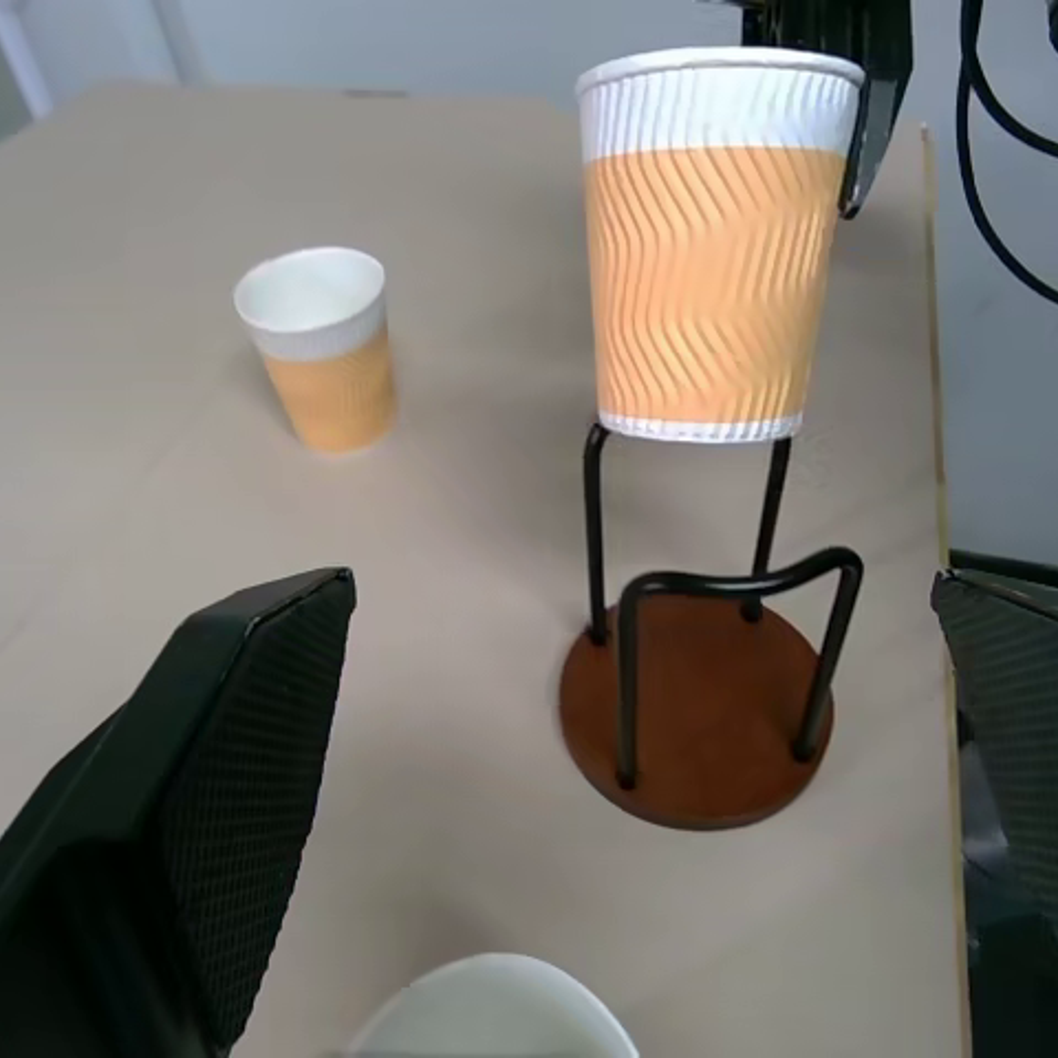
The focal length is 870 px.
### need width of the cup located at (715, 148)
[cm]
6.4 cm

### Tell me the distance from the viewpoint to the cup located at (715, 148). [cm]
20.7 cm

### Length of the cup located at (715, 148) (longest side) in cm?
9.6 cm

